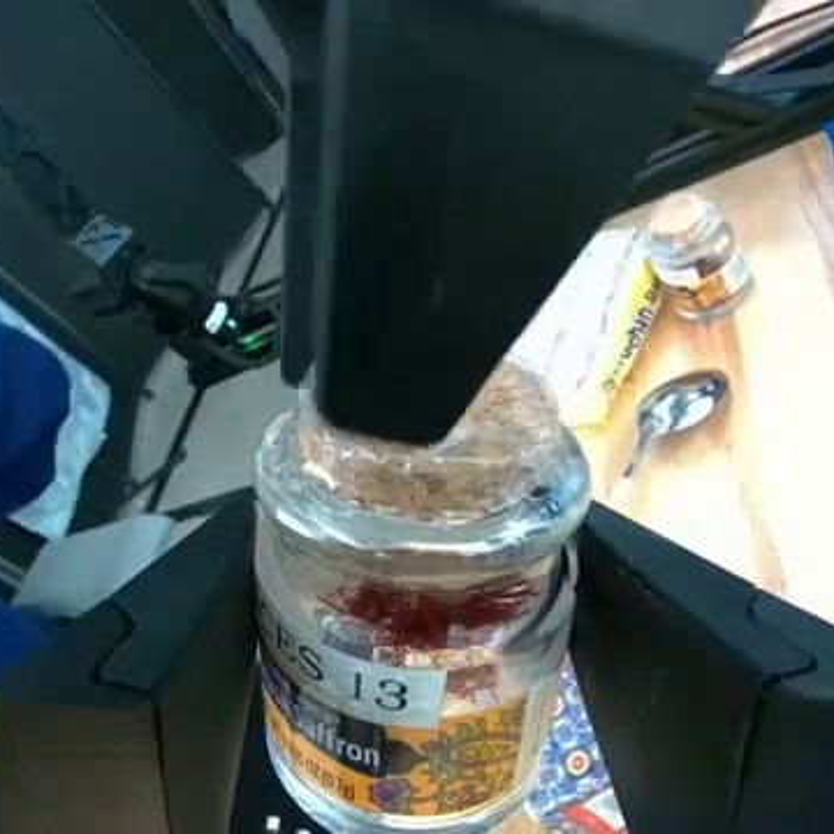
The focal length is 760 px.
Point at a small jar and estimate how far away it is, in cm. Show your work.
Pixel: (696, 258)
Edges: (666, 197), (724, 313)
Size in the image = √((724 − 666)² + (313 − 197)²) = 130 px
Actual size ≈ 6.7 cm
Distance from the camera = focal length × actual size / size in the image = 760 × 6.7 / 130 = 39.2 cm
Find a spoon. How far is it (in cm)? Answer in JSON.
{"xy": [682, 404], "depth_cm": 36.0}
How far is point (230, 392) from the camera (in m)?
2.702
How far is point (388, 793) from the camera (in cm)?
8.3
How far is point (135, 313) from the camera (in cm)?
66.7
